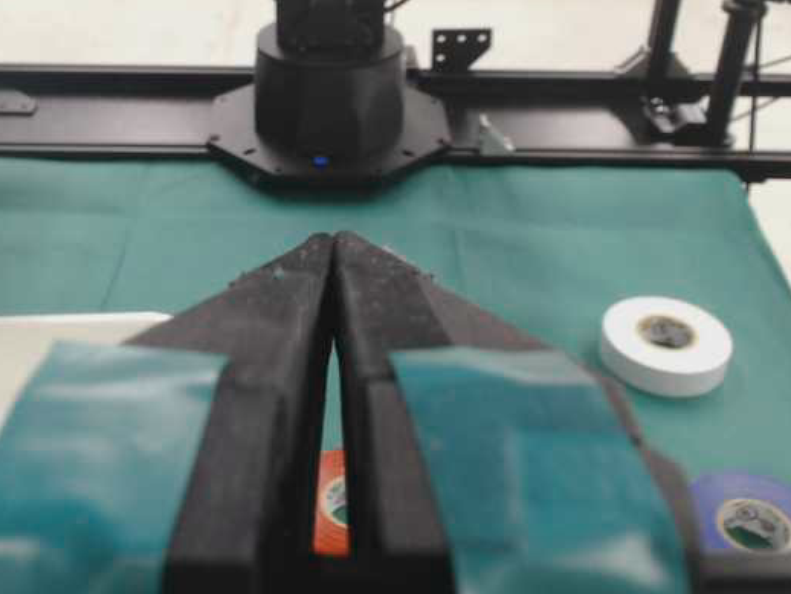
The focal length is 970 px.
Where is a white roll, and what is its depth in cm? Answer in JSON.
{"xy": [663, 345], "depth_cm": 60.5}
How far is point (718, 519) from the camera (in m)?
0.47
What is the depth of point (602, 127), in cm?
88.7
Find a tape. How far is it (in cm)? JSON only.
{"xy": [749, 512], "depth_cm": 48.4}
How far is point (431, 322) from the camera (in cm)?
11.5
